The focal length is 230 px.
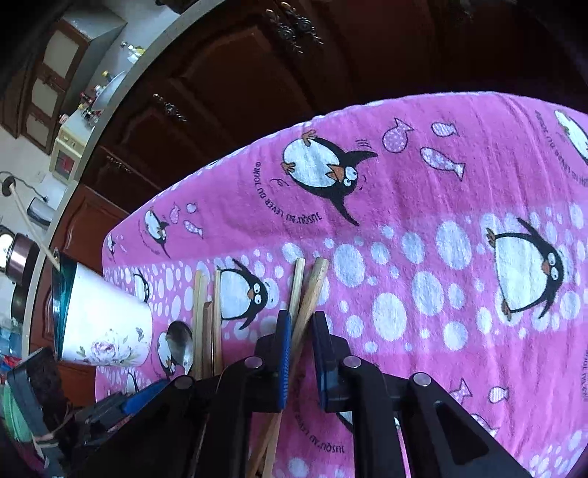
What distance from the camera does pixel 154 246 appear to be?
225 millimetres

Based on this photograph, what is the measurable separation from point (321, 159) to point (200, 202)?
10.7 cm

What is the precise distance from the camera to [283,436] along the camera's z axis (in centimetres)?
10.9

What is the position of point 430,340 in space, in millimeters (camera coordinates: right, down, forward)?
(67, 40, 95)

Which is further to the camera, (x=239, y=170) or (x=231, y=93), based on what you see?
(x=231, y=93)

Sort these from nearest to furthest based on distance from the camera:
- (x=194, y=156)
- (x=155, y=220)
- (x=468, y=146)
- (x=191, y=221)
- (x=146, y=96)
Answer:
(x=468, y=146), (x=191, y=221), (x=155, y=220), (x=146, y=96), (x=194, y=156)

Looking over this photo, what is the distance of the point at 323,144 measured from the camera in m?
0.118

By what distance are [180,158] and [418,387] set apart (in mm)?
884

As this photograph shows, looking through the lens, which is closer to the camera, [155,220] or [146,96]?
[155,220]

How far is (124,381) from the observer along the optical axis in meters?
0.216

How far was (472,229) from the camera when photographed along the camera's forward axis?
89 mm

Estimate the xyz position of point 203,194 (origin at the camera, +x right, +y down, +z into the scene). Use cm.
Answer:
(-7.6, -5.5, 16.9)

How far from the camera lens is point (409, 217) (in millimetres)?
106

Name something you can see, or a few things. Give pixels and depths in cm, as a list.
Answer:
- cloth (441, 220): 9.8 cm

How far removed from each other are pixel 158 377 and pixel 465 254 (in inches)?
11.03

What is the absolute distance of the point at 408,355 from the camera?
0.321 feet

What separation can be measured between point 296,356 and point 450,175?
13.0 cm

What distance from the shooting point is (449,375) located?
83mm
